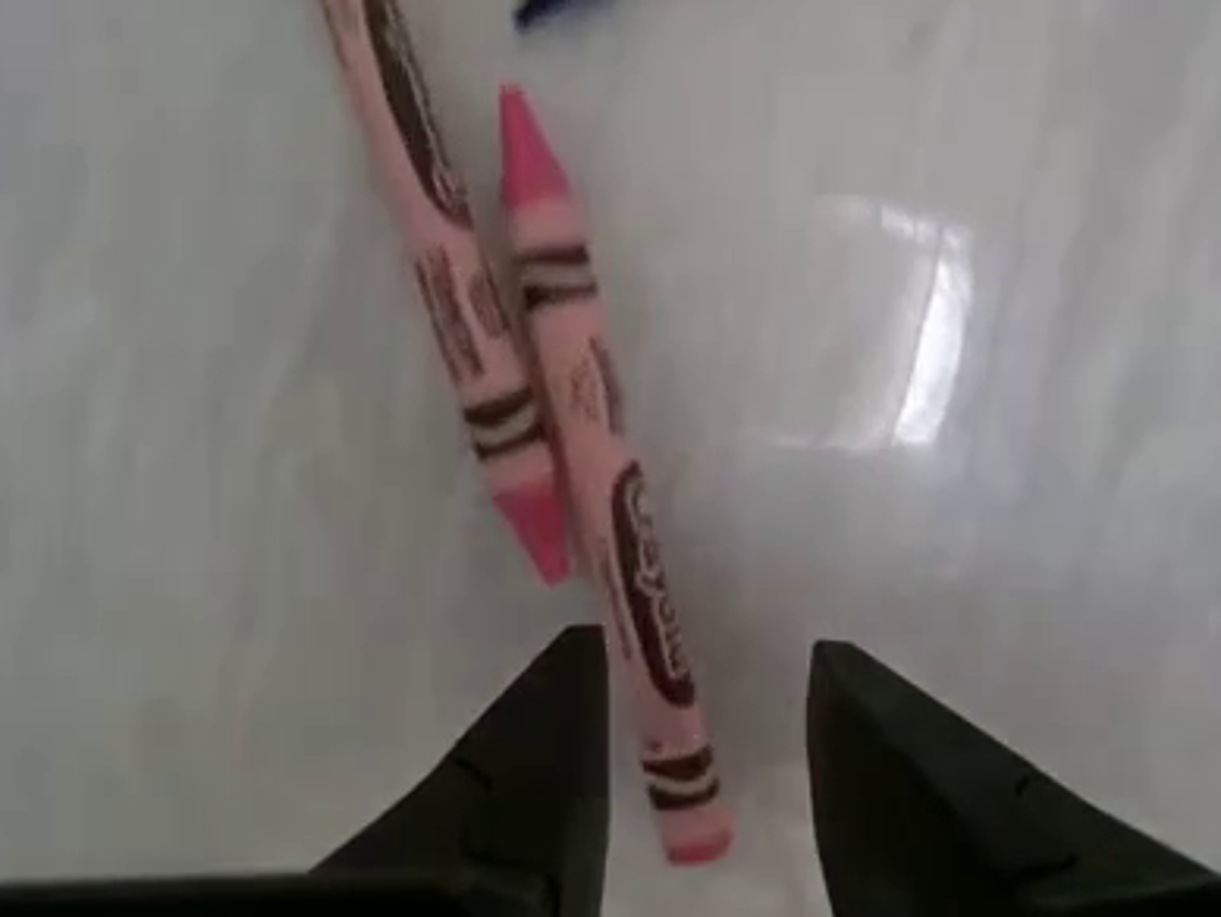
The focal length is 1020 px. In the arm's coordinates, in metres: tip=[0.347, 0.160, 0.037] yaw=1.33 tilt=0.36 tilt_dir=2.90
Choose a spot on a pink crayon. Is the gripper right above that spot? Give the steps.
Pink crayon: pixel (604, 541)
Spot straight below the gripper: (704, 673)
Offset right in the image ≈ -0.012 m
Offset up in the image ≈ 0.016 m
Image right, in the arm's axes = (cos(yaw), sin(yaw)) = (cos(1.33), sin(1.33)) = (0.238, 0.971)
Image up, in the arm's axes = (-sin(yaw), cos(yaw)) = (-0.971, 0.238)
Move = offset right × image right + offset up × image up = -0.012 × (0.238, 0.971) + 0.016 × (-0.971, 0.238) = (-0.018, -0.008) m
Target = tip + move = (0.347, 0.160) + (-0.018, -0.008) = (0.329, 0.152) m
Length of the move = √((-0.018)² + (-0.008)²) = 0.01970 m
Lined up (within 0.02 m)? 0.01970 < 0.02, so yes
